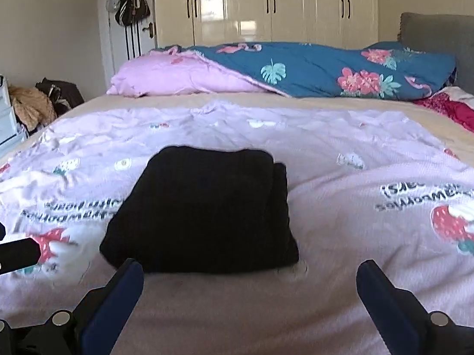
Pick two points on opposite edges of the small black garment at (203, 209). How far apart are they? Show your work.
Real size ≈ 19.2 cm
Edge pixels: (119, 208), (288, 211)
Apparent size = √((288 − 119)² + (211 − 208)²) = 169 px
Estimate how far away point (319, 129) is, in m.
0.61
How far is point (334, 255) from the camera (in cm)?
26.2
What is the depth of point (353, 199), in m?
0.37
